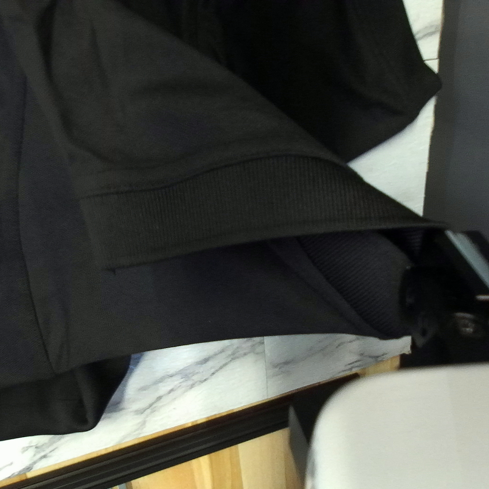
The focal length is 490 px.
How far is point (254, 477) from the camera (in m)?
0.498
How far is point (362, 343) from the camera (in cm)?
46.5
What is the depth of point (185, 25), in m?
0.297
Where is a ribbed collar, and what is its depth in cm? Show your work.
Position in the image: (218, 200)
Endpoints: (248, 160), (259, 240)
Span in the image = √((259 − 248)² + (240 − 160)²) = 81 px
True span ≈ 2.5 cm
Distance from the camera = focal length × true span ÷ span in the image = 490 × 2.5 ÷ 81 = 15.1 cm
